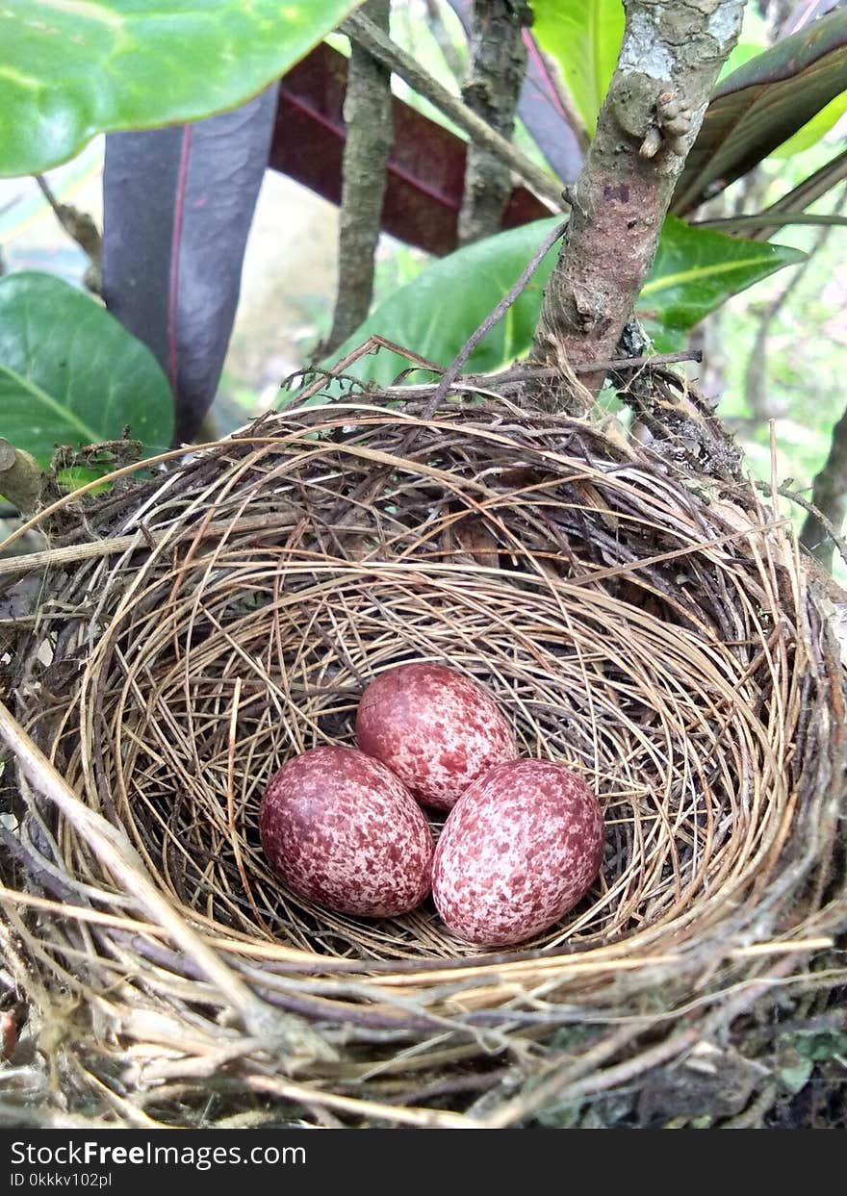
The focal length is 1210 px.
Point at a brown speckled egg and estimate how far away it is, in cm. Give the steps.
Location: (516, 852)
Opposite edges: (458, 936), (573, 774)
Span in the image = sqrt((573 - 458)^2 + (936 - 774)^2) = 199 px
Real span: about 2.2 cm
Depth = focal length * real span / span in the image = 1210 * 2.2 / 199 = 13.4 cm
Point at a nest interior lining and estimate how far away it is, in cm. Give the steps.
Location: (449, 598)
Opposite edges: (79, 646), (791, 682)
Span in the image = sqrt((791 - 79)^2 + (682 - 646)^2) = 713 px
Real span: about 8.6 cm
Depth = focal length * real span / span in the image = 1210 * 8.6 / 713 = 14.6 cm
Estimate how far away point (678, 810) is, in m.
0.141
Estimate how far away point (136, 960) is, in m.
0.107
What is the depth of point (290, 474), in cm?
15.1
